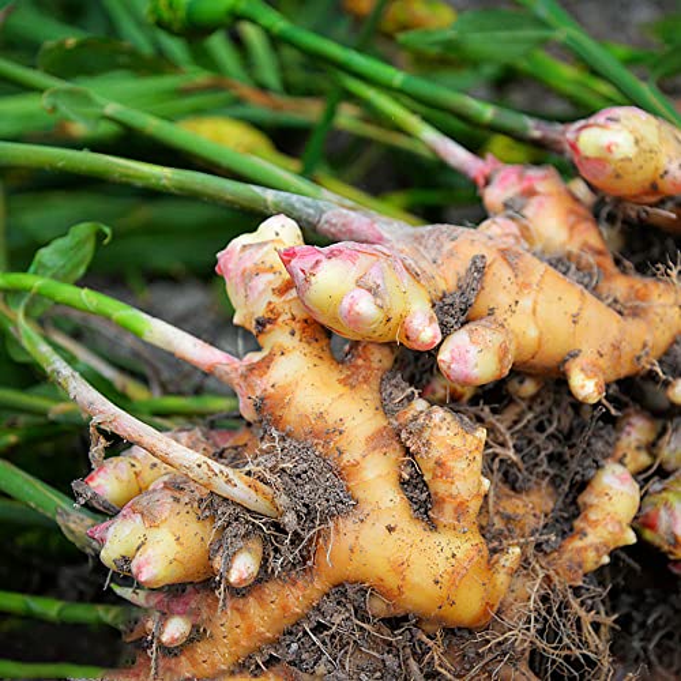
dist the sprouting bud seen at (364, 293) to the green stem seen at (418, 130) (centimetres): 11.7
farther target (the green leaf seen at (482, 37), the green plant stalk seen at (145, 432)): green leaf
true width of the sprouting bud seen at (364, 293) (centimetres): 2.9
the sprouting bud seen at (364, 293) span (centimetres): 5.4
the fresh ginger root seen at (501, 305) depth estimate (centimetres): 44.1
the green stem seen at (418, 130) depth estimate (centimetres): 50.8
